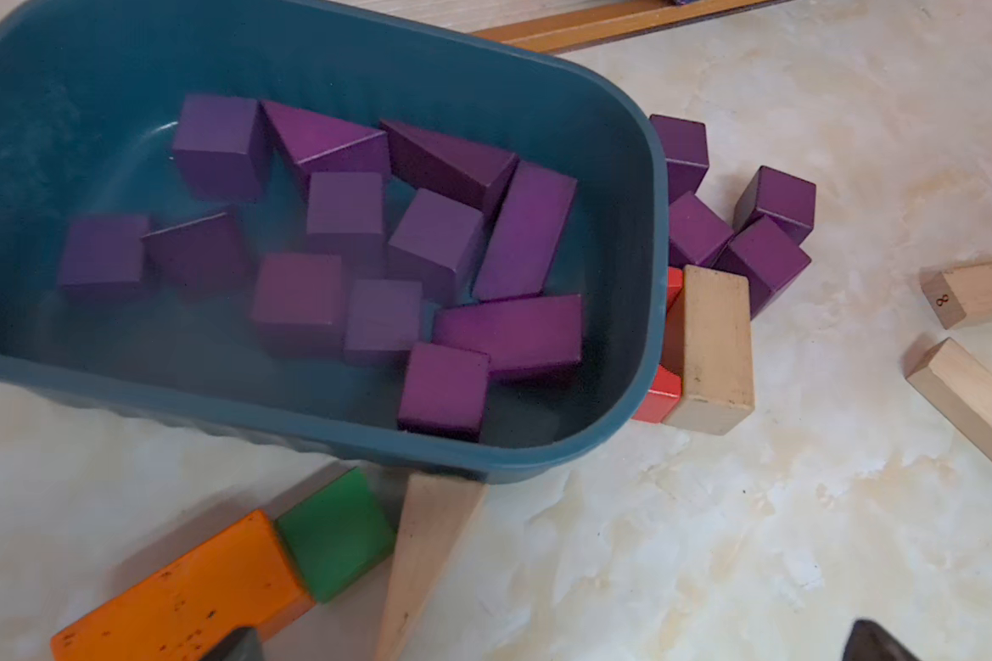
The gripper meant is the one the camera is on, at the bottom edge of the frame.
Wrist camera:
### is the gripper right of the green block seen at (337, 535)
Yep

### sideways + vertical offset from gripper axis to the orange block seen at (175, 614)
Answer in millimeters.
Left 105 millimeters, then down 54 millimeters

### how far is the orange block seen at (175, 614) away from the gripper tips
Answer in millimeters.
About 127 millimeters

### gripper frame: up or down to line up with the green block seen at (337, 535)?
Down

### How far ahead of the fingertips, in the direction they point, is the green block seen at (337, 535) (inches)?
About 3.0 inches

